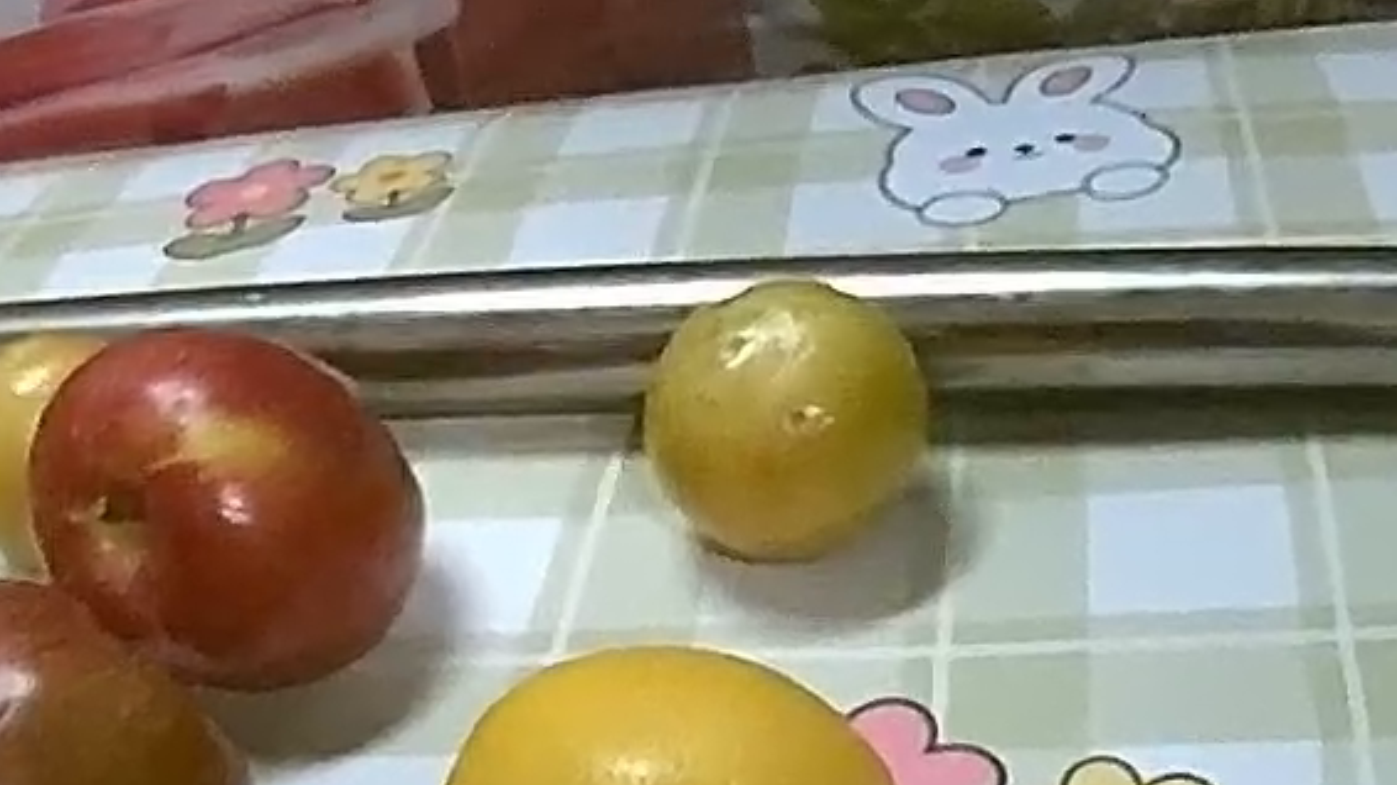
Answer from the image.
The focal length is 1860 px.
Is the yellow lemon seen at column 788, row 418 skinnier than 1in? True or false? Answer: False
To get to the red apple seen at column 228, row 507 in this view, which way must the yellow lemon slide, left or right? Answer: Left
